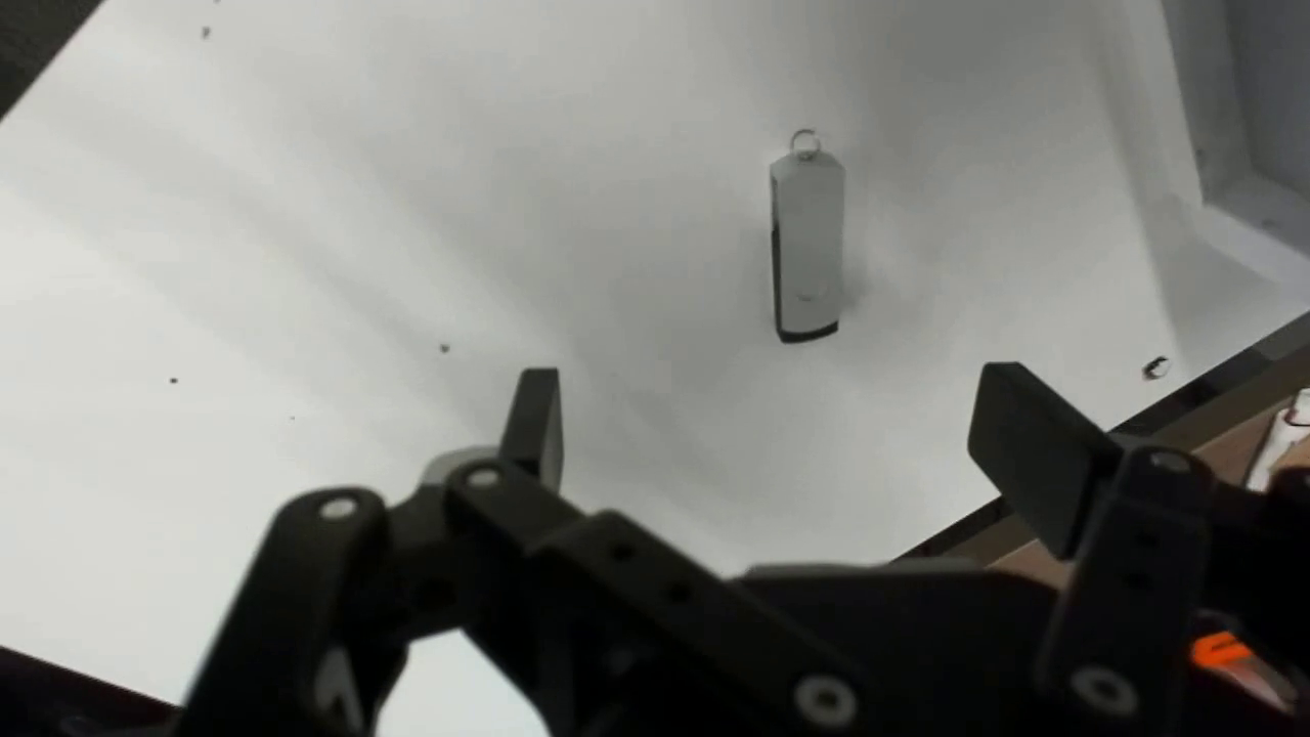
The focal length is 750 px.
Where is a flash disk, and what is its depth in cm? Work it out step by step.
Pixel: (808, 246)
Opposite edges: (771, 236), (842, 236)
Apparent size = 842 - 771 = 71 px
Physical size ~ 2.1 cm
Distance from the camera = focal length * physical size / apparent size = 750 * 2.1 / 71 = 22.2 cm
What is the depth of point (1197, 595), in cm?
8.5
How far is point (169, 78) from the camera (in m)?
0.174
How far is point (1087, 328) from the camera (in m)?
0.247
